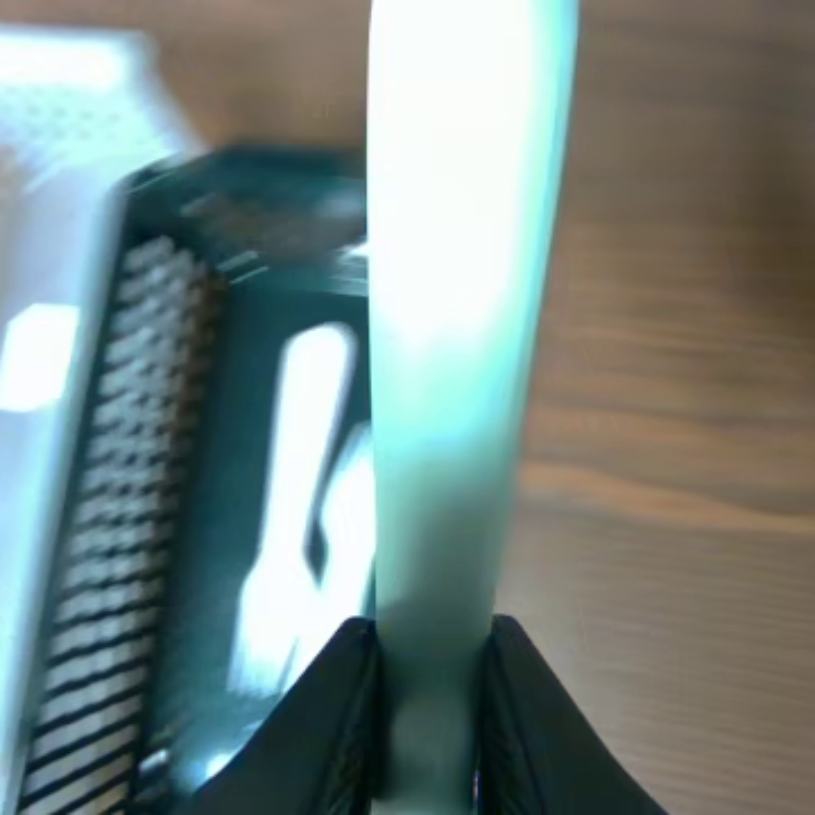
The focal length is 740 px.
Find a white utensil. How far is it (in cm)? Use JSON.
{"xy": [279, 589], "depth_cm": 32.0}
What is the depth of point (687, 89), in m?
0.33
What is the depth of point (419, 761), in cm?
8.4
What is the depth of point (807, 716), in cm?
29.1
